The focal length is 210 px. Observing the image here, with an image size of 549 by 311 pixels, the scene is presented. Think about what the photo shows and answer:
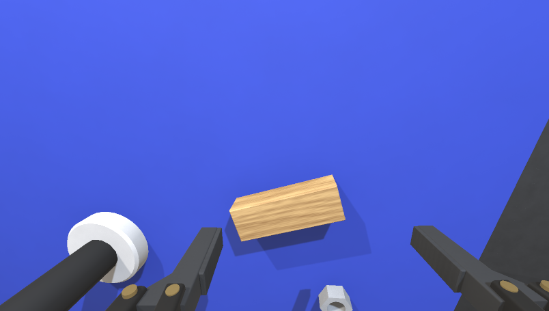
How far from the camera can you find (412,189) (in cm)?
21.6

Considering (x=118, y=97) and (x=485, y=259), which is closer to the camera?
(x=118, y=97)

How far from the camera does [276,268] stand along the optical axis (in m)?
0.260

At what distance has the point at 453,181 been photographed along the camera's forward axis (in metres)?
0.210

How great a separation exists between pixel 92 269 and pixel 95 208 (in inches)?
2.84

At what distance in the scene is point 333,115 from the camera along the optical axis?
0.204 meters

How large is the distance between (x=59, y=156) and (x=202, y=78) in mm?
197

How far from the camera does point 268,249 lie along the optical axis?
0.254m

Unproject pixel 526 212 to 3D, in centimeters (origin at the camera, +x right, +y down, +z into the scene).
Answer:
(109.0, 24.5, 91.8)

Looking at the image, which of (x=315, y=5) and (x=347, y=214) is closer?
(x=315, y=5)

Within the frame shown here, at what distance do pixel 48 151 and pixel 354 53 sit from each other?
0.344 meters

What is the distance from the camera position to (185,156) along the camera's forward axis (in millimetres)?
232

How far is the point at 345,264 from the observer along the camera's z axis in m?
0.249

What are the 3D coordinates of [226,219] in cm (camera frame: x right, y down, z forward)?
(-5.5, 7.4, 24.8)

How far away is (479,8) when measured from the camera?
0.559 ft

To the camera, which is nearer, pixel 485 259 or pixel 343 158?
pixel 343 158

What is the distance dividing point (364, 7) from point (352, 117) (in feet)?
0.295

